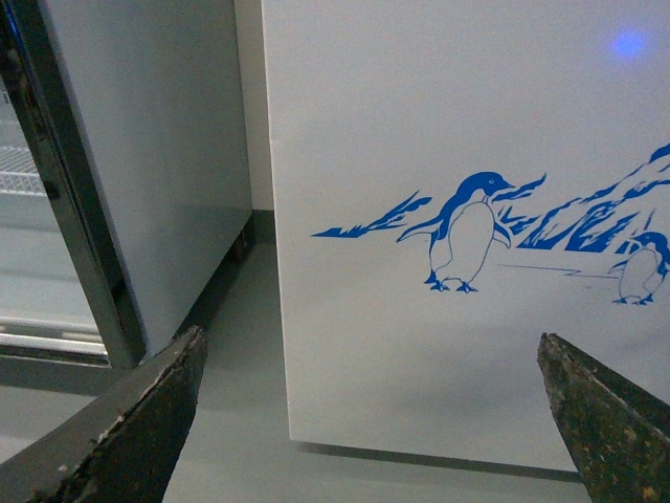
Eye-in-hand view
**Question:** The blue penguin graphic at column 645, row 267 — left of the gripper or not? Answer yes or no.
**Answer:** No.

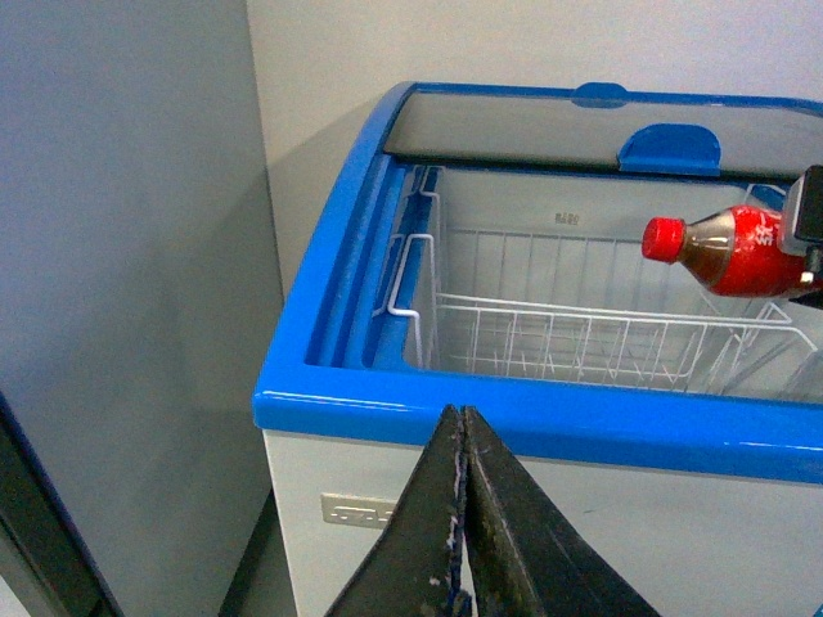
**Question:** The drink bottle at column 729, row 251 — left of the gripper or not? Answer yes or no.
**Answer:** No.

